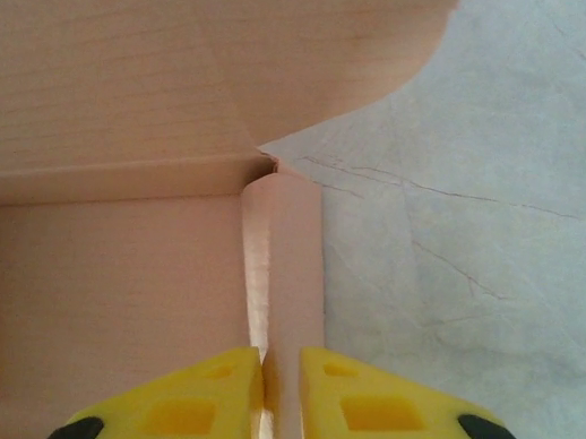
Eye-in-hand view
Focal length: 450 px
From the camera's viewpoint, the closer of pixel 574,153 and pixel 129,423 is pixel 129,423.
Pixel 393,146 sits 129 mm from the camera.
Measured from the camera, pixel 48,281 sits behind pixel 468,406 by 84 mm.
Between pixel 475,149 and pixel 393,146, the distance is 22 mm.
